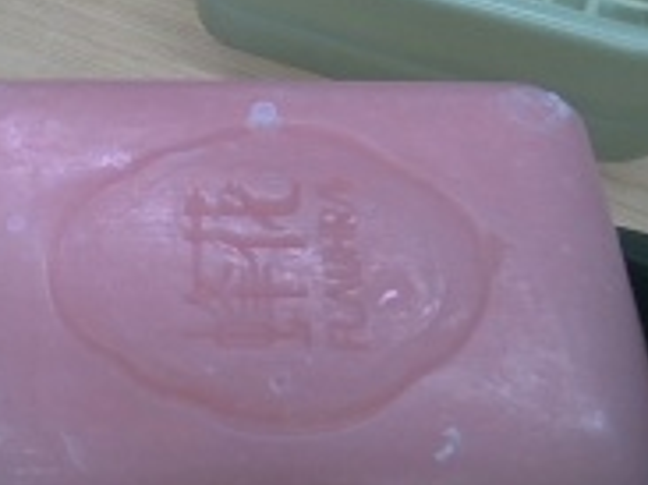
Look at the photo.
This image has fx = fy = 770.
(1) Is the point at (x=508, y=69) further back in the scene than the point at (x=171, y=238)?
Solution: Yep
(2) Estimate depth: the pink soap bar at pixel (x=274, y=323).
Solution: 7.2 cm
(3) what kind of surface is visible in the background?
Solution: light wood-look surface
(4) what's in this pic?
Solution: A close-up of a pink bar of soap with stamped characters inside a wavy oval outline, with part of a pale green plastic item behind it.
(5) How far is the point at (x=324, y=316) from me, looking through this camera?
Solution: 7.3 cm
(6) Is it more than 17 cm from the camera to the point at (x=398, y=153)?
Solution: Nope
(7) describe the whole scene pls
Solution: A pink soap bar with rounded corners fills most of the view, and its top has embossed writing that reads sideways inside a wavy oval border. A pale green plastic item sits behind it at the upper right on a light wood-look surface. A bit of something dark shows at the right edge, and the image is somewhat blurry.
